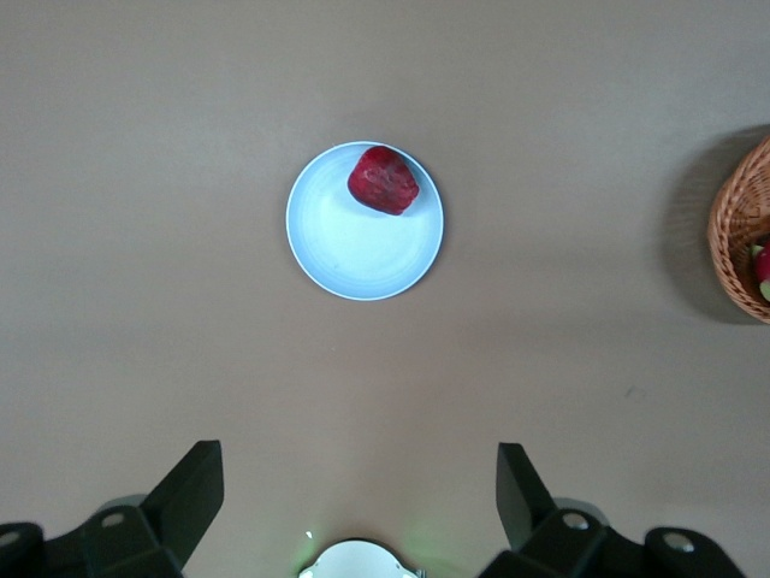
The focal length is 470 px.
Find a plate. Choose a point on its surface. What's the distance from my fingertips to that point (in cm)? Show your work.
Where the fingertips would meet: pixel (359, 470), depth ≈ 16.4 cm
Plate: pixel (365, 253), depth ≈ 61.2 cm
Ahead = object depth - fingertip depth = 61.2 - 16.4 = 44.8 cm
Right of the fingertips ≈ -2.1 cm
Down from the fingertips ≈ -11.6 cm
Straight-line distance = √(ahead² + right² + down²) = √(44.8² + (-2.1)² + (-11.6)²) = 46.3 cm
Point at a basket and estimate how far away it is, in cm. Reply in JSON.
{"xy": [739, 222], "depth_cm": 56.8}
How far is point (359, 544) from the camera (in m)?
0.71
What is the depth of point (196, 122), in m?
0.59
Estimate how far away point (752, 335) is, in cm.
61.5
